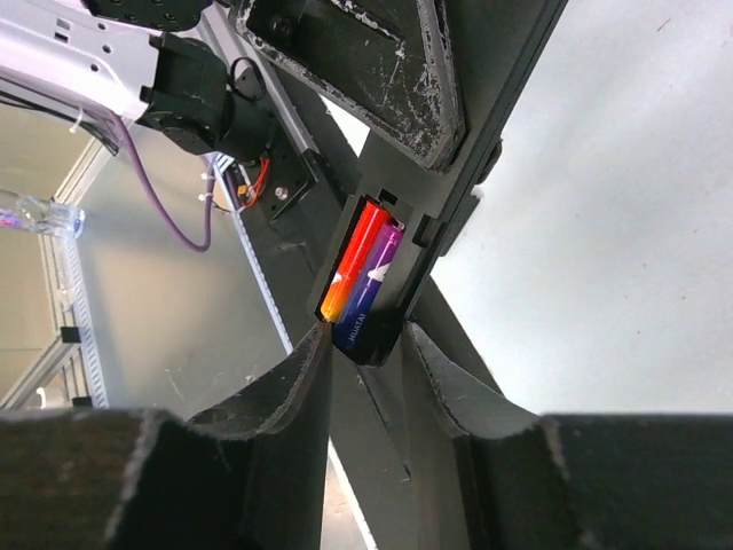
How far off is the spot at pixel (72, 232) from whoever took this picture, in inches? 30.0 inches
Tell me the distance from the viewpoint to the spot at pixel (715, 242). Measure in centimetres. 26.9 centimetres
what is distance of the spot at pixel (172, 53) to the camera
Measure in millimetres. 378 millimetres
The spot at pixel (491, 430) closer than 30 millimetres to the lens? nope
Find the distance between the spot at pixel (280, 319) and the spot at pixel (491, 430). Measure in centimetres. 41.8 centimetres
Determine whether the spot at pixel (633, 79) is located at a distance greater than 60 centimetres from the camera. nope
